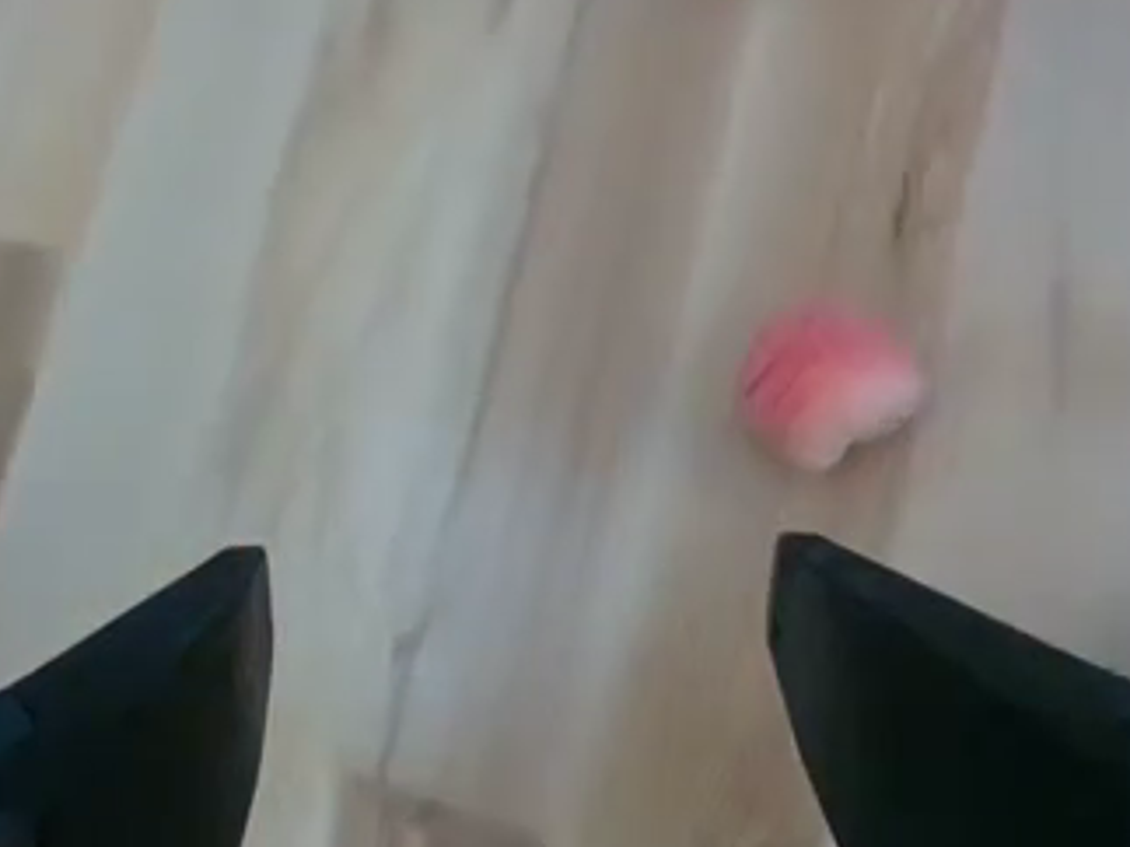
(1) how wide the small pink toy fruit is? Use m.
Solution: Best guess: 0.027 m.
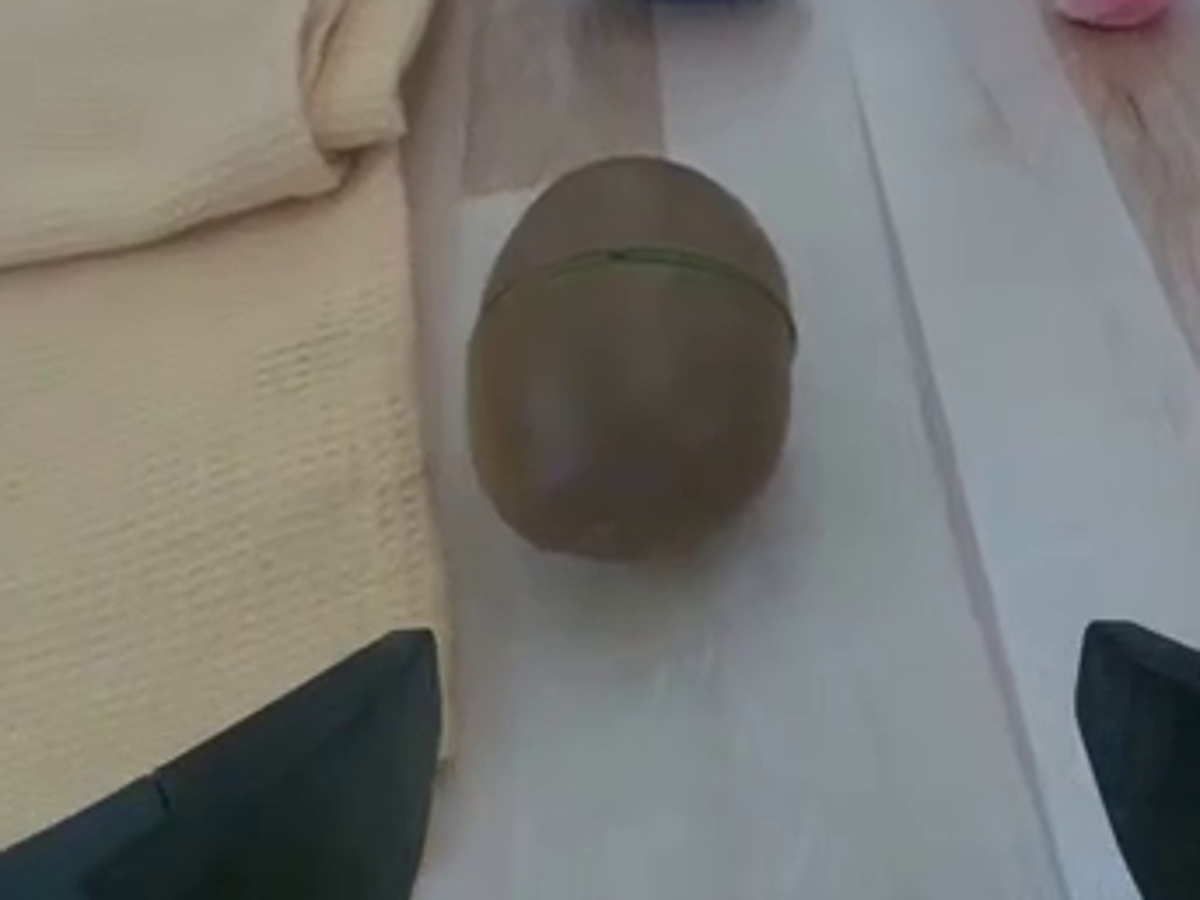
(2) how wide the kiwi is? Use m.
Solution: Best guess: 0.049 m.
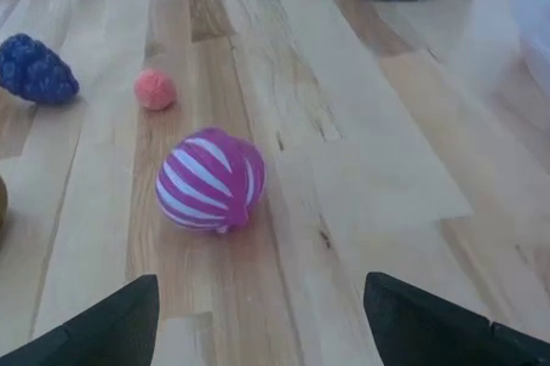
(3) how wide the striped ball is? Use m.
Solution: Best guess: 0.047 m.
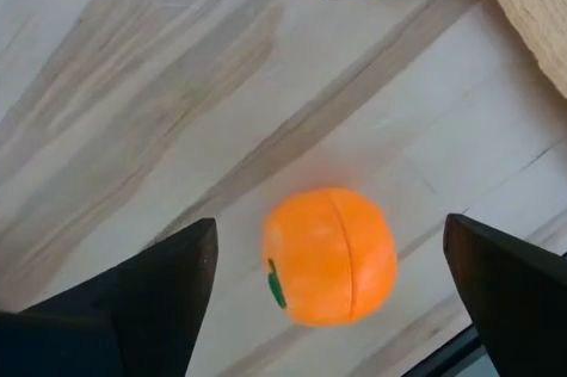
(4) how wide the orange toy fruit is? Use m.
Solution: Best guess: 0.048 m.
